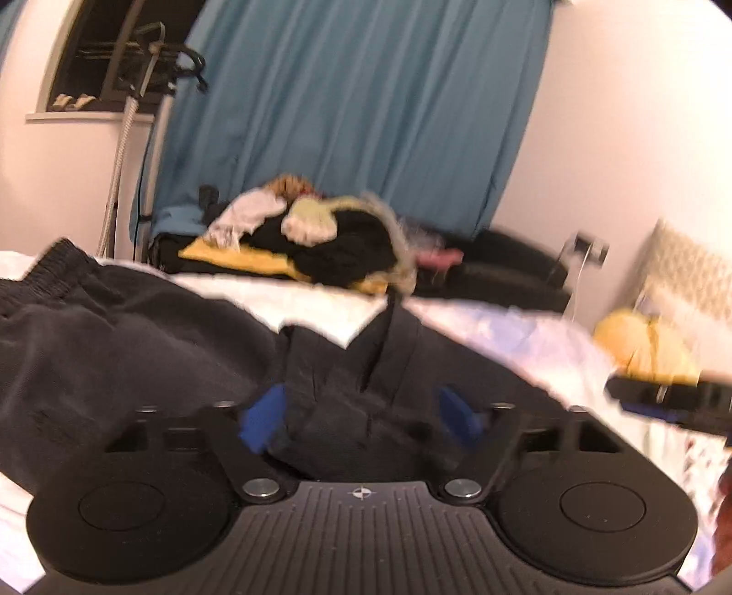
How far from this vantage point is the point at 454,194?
1642mm

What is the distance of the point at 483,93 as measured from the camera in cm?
138.9

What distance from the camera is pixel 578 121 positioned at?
123.6 centimetres

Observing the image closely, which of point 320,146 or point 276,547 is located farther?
point 320,146

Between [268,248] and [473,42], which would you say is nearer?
[268,248]

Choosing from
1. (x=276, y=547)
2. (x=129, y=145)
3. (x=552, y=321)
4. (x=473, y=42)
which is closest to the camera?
(x=276, y=547)

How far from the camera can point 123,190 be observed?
928 mm

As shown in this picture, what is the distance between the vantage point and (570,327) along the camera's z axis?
2.434ft

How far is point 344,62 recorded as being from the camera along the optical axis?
1.14 metres

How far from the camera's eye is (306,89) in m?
1.16

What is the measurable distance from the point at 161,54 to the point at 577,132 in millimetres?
1740

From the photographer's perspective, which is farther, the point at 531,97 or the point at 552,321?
the point at 531,97

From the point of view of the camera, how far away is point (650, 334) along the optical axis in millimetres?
689

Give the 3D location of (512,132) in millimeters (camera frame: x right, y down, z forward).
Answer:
(799, -934, 1538)

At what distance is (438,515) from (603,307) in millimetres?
1470

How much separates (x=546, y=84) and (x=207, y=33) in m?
1.68

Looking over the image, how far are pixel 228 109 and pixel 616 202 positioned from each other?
1.61 meters

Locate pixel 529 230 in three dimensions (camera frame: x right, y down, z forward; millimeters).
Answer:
(832, -383, 1539)

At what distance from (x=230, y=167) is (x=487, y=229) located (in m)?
1.27

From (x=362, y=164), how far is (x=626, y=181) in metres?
1.16

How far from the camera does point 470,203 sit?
1.70 metres

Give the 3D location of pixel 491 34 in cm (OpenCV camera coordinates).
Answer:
(64.8, -137.9, 122.6)

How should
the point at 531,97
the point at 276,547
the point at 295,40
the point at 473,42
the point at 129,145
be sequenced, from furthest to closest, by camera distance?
1. the point at 531,97
2. the point at 473,42
3. the point at 295,40
4. the point at 129,145
5. the point at 276,547
